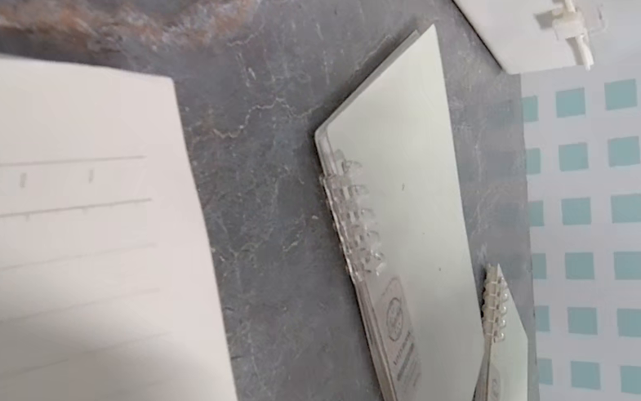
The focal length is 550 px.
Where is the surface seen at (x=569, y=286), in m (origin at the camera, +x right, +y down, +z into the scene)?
(0.286, 0.096, 0.678)

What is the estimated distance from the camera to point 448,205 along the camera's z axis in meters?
0.336

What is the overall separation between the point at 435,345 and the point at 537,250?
44.1 cm

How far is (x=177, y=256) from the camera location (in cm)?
13.8

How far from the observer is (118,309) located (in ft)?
0.388

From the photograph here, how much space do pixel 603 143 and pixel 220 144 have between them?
61.6 cm

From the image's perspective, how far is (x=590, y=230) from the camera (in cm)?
67.0

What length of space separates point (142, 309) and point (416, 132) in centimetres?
19.7

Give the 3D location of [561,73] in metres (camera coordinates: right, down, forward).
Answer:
(0.277, -0.137, 0.690)

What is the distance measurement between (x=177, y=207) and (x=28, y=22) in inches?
2.09

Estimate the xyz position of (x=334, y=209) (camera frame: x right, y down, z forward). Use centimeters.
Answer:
(0.4, 0.4, 21.0)

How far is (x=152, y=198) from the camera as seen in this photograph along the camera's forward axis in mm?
132

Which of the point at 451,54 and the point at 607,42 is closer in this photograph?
the point at 451,54

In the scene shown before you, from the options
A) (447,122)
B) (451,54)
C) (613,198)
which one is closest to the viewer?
(447,122)

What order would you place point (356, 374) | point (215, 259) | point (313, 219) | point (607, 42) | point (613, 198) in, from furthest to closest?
point (613, 198)
point (607, 42)
point (356, 374)
point (313, 219)
point (215, 259)

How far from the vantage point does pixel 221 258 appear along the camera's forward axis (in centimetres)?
15.5

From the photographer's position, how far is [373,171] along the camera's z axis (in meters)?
0.239

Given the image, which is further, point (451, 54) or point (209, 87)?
point (451, 54)

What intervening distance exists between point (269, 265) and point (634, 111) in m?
0.607

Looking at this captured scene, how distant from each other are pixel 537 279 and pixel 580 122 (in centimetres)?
17.8

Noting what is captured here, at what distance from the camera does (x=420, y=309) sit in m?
0.283

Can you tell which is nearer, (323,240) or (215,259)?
(215,259)

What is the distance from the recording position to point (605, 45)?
0.462 m
